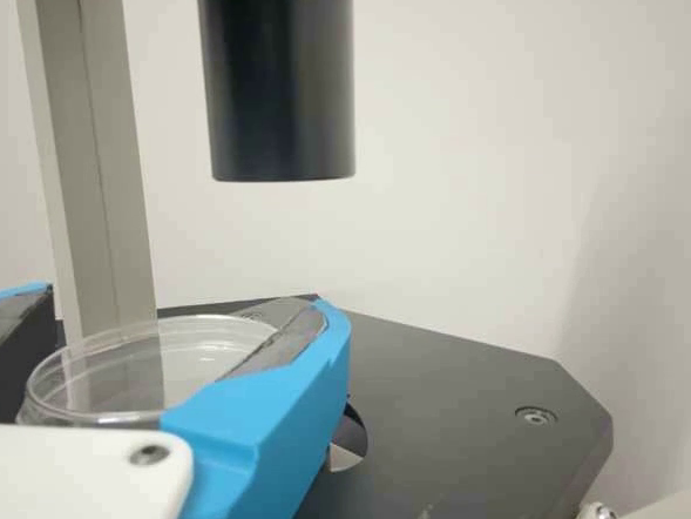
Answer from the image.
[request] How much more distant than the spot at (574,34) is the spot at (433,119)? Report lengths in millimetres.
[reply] In this image, the spot at (433,119) is behind the spot at (574,34) by roughly 82 mm.
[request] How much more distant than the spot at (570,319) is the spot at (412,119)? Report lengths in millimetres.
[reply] In this image, the spot at (412,119) is behind the spot at (570,319) by roughly 72 mm.
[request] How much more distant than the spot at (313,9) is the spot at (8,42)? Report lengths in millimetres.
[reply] In this image, the spot at (8,42) is behind the spot at (313,9) by roughly 698 mm.
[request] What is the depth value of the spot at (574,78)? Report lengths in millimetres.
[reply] Relative to the camera, the spot at (574,78) sits at a depth of 456 mm.
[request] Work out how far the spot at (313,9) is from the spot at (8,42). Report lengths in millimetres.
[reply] Going straight from the spot at (313,9) to the spot at (8,42) covers 923 mm.
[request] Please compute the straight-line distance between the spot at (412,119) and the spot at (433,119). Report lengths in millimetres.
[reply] The spot at (412,119) and the spot at (433,119) sit about 24 mm from each other.
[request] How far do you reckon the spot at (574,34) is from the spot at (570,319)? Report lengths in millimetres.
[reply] From the spot at (574,34) to the spot at (570,319) it is 251 mm.
